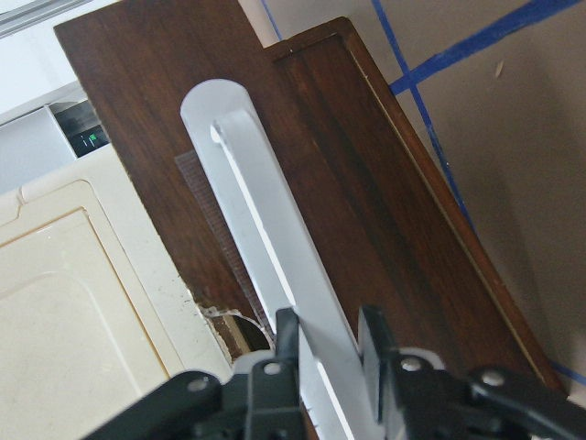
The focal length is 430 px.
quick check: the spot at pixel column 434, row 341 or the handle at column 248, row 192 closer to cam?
The handle at column 248, row 192.

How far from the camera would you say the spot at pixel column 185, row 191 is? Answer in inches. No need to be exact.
8 inches.

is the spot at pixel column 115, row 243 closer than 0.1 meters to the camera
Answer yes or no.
No.

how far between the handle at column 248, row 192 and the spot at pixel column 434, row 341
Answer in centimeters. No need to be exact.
22 centimeters.

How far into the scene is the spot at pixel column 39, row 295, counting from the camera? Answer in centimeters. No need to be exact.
30 centimeters.

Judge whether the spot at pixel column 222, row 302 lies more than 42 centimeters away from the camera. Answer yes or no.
No.

